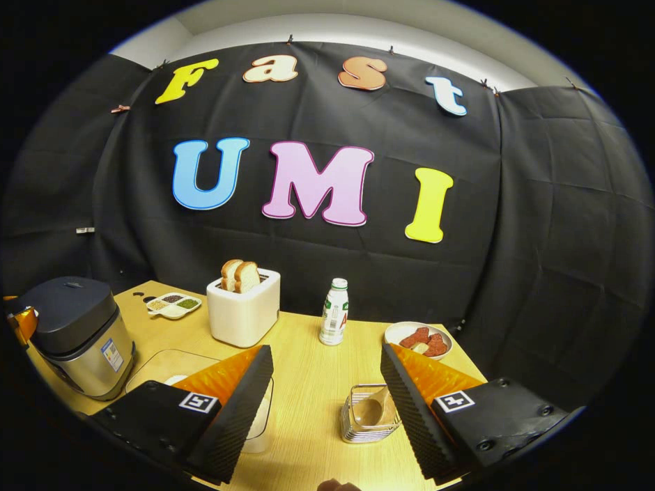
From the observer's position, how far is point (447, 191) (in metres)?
0.766

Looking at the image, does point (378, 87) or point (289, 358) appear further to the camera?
point (378, 87)

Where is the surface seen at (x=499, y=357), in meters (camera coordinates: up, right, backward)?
(-0.543, 0.745, -0.627)

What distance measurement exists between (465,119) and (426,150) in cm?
34.6

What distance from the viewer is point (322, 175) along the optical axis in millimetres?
738

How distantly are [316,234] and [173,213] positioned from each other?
0.565 metres

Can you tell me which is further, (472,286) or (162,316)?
(472,286)

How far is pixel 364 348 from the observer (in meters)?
0.536

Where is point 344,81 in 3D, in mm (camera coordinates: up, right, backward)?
(776, 71, -688)

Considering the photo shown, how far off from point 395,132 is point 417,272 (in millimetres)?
615

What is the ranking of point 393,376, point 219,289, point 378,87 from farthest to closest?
point 378,87, point 219,289, point 393,376

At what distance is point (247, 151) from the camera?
0.706 metres

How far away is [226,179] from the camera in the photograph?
2.345 ft

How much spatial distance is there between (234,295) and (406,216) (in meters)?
0.634

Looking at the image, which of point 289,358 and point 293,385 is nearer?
point 293,385

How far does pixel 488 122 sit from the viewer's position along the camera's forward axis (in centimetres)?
72.8

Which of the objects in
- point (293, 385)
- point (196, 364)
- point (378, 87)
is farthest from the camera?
point (378, 87)

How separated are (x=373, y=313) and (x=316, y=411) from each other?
562mm

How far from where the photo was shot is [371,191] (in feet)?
2.472

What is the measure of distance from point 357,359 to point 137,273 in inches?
36.50

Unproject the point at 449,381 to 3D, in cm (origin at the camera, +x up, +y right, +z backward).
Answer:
(-7.8, 6.2, -8.1)

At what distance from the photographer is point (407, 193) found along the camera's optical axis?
75.9 cm

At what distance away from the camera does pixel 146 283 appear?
67.0 centimetres
